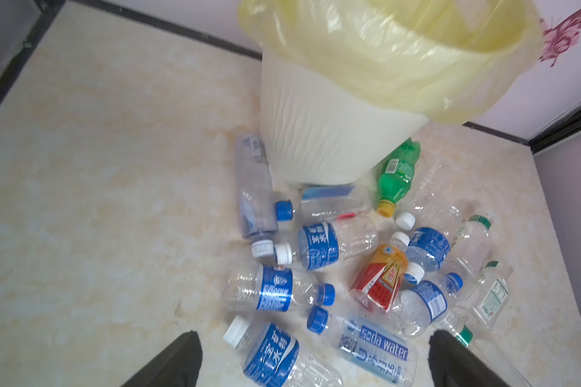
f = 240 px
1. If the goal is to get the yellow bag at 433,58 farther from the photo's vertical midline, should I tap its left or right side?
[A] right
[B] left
[B] left
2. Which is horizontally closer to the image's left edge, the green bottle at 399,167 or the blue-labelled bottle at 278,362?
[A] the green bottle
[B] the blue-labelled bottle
[B] the blue-labelled bottle
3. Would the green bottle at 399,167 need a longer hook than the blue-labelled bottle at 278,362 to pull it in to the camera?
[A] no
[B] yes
[B] yes
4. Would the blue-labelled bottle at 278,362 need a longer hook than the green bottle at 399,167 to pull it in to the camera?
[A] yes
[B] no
[B] no
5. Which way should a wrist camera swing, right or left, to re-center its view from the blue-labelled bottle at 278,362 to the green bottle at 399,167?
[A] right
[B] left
[A] right
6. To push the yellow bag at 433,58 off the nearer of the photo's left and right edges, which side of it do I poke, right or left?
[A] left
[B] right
[A] left
